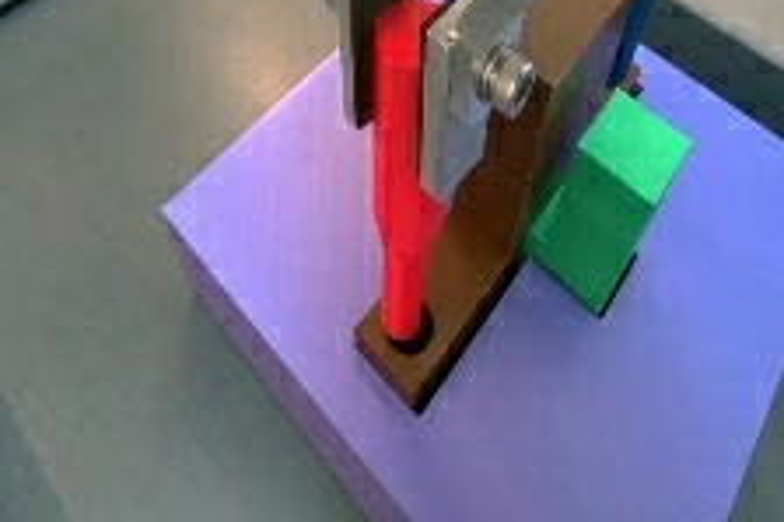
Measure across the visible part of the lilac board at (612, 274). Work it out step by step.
Real size: about 23.8 cm
Opposite edges: (351, 489), (776, 141)
Size in pixels = sqrt((776 - 351)^2 + (489 - 141)^2) = 549 px
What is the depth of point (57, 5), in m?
0.381
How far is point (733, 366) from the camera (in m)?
0.213
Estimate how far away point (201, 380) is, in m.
0.264
